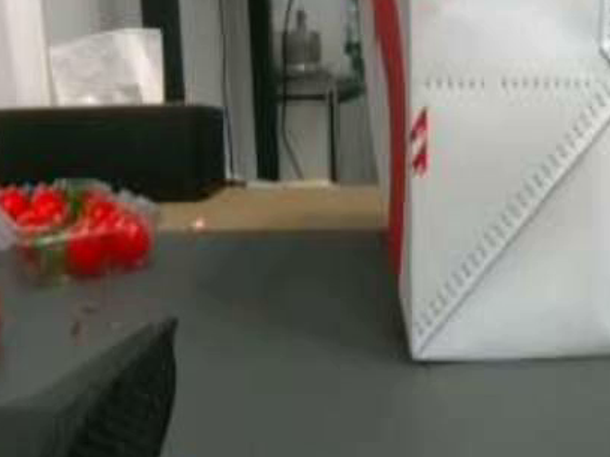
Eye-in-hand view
How far from the camera would you say the surface at (378,399) is, in mm? A rough figure will do. Digits only.

300

Is the surface at (553,116) out past 420 mm from the camera?

no

Of the surface at (18,125) and the surface at (606,421), which has the smaller depth?

surface at (606,421)

Next: the surface at (340,3) or the surface at (421,113), which is closer to the camera?

surface at (421,113)

